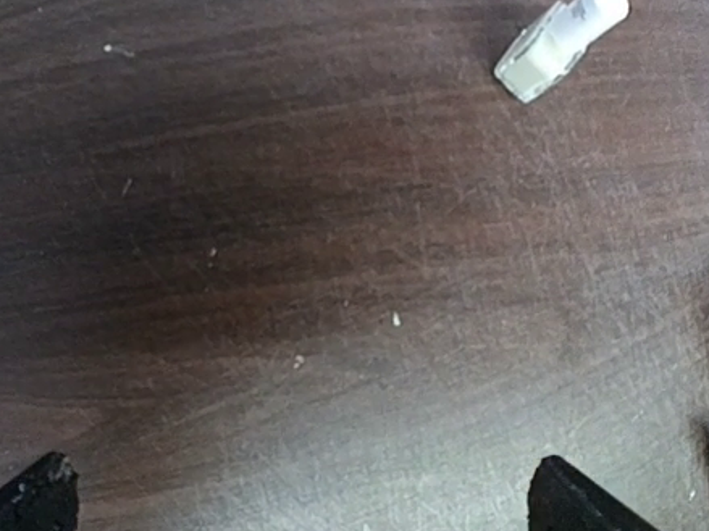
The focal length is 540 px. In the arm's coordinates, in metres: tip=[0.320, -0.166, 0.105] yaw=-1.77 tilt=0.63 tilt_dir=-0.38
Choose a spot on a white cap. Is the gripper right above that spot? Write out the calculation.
White cap: at (598, 10)
Spot straight below the gripper: (268, 411)
Error right in the image ≈ 0.105 m
Error up in the image ≈ 0.132 m
Image right, in the arm's axes = (cos(yaw), sin(yaw)) = (cos(-1.77), sin(-1.77)) = (-0.198, -0.980)
Image up, in the arm's axes = (-sin(yaw), cos(yaw)) = (0.980, -0.198)
Move = error right × image right + error up × image up = 0.105 × (-0.198, -0.980) + 0.132 × (0.980, -0.198) = (0.109, -0.129) m
Goal = tip + move = (0.320, -0.166) + (0.109, -0.129) = (0.429, -0.295) m
Distance to move = √(0.109² + (-0.129)²) = 0.169 m
Lined up (within 0.02 m)? 0.169 ≥ 0.02, so no
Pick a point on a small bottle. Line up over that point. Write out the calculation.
Small bottle: at (554, 42)
Spot straight below the gripper: (268, 411)
Error right in the image ≈ 0.102 m
Error up in the image ≈ 0.133 m
Image right, in the arm's axes = (cos(yaw), sin(yaw)) = (cos(-1.77), sin(-1.77)) = (-0.198, -0.980)
Image up, in the arm's axes = (-sin(yaw), cos(yaw)) = (0.980, -0.198)
Move = error right × image right + error up × image up = 0.102 × (-0.198, -0.980) + 0.133 × (0.980, -0.198) = (0.110, -0.126) m
Goal = tip + move = (0.320, -0.166) + (0.110, -0.126) = (0.430, -0.292) m
Distance to move = √(0.110² + (-0.126)²) = 0.167 m
Already lined up (within 0.02 m)? 0.167 ≥ 0.02, so no
